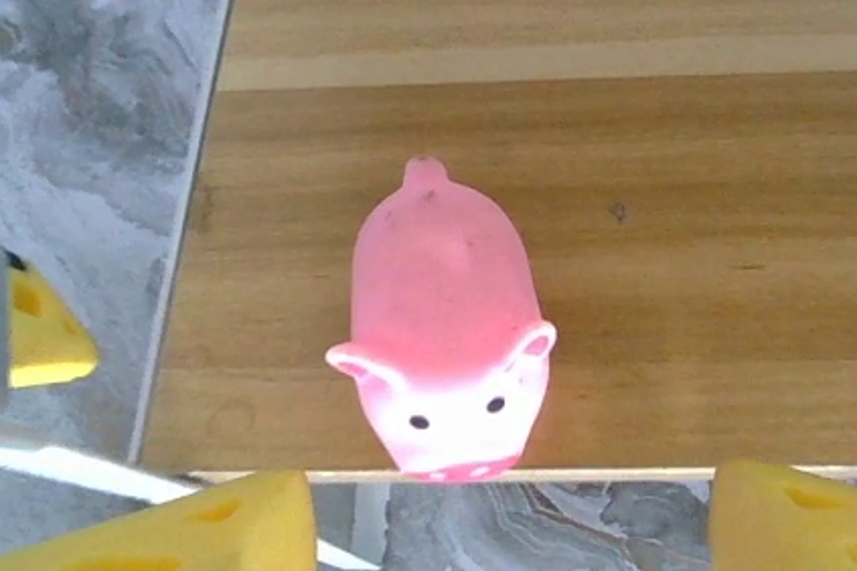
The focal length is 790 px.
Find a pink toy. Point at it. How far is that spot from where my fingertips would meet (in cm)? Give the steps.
Where the fingertips would meet: pixel (512, 504), depth ~ 9.3 cm
Pink toy: pixel (444, 357), depth ~ 11.3 cm
Ahead = object depth - fingertip depth = 11.3 - 9.3 = 2.0 cm
Right of the fingertips ~ -0.9 cm
Down from the fingertips ~ -1.4 cm
Distance = sqrt(ahead**2 + right**2 + down**2) = sqrt(2.0**2 + (-0.9)**2 + (-1.4)**2) = 2.6 cm
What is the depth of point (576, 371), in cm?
13.7
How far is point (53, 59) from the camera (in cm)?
38.3
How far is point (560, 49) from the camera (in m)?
0.168
